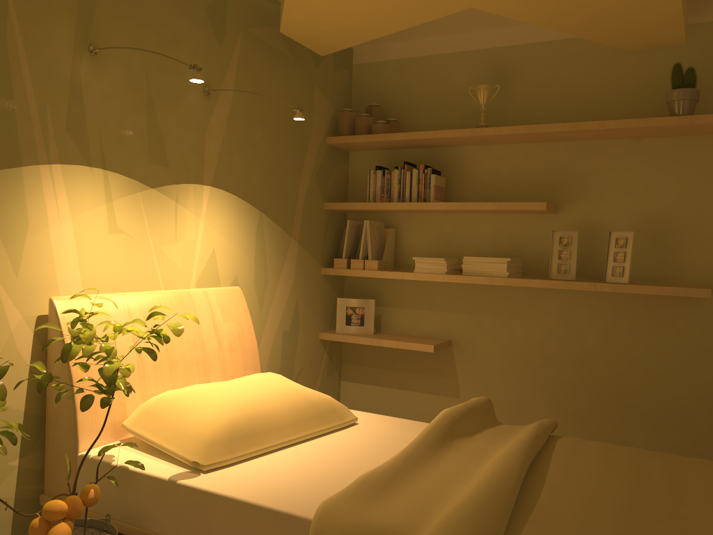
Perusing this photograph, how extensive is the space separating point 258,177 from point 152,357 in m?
1.53

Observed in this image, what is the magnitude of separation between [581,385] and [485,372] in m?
0.54

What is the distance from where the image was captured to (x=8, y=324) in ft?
6.70

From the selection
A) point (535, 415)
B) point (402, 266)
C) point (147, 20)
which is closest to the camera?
point (147, 20)

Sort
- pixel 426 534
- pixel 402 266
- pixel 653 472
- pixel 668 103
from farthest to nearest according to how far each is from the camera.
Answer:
pixel 402 266 → pixel 668 103 → pixel 653 472 → pixel 426 534

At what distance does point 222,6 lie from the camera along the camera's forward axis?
289 cm

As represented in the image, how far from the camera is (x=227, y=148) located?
9.74 ft

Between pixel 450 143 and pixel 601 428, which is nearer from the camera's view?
pixel 601 428

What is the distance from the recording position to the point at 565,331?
135 inches

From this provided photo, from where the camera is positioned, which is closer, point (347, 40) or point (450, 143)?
point (347, 40)

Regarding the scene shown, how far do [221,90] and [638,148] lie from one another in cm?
214

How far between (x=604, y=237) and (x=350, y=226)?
4.75ft

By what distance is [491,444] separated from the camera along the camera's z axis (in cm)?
219

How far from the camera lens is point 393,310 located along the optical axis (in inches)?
154

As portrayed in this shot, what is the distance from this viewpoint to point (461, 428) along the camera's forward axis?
2250 mm

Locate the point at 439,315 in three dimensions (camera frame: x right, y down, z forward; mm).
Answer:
(507, 295, 3762)

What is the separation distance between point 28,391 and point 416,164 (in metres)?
2.51

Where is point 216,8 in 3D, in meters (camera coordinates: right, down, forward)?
(-0.65, -1.20, 2.85)

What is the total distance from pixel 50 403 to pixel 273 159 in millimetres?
1691

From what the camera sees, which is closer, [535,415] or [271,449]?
[271,449]

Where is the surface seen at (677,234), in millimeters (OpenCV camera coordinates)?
(1641, -169, 3159)

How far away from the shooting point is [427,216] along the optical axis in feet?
12.4

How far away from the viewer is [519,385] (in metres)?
3.54
